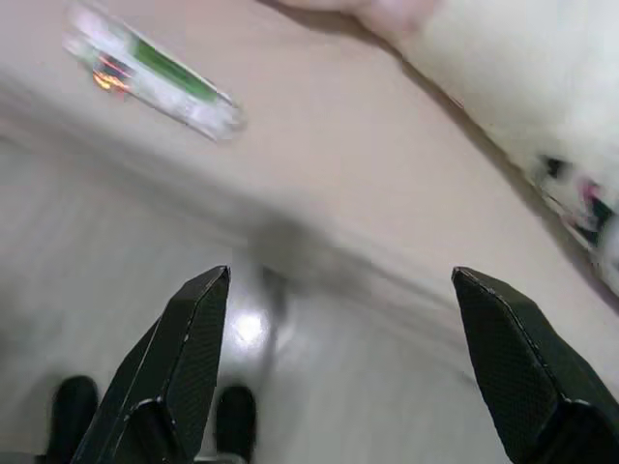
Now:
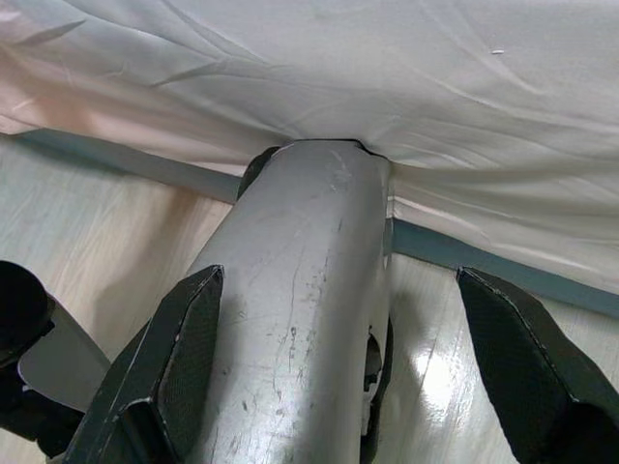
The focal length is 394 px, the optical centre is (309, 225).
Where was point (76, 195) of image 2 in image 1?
out of view
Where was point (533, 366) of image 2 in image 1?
on the gripper
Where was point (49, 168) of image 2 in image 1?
out of view
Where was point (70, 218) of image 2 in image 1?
out of view
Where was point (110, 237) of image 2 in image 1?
out of view
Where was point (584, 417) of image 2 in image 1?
on the gripper
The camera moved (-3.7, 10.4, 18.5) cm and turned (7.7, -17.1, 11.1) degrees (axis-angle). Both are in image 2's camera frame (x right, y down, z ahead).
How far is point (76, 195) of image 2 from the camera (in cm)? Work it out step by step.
Same point in image 1: out of view, so can't triangulate
Depth ≈ 61.1 cm
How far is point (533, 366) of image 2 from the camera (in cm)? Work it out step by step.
Same point in image 1: it moves with the camera, so can't triangulate
Depth ≈ 7.6 cm
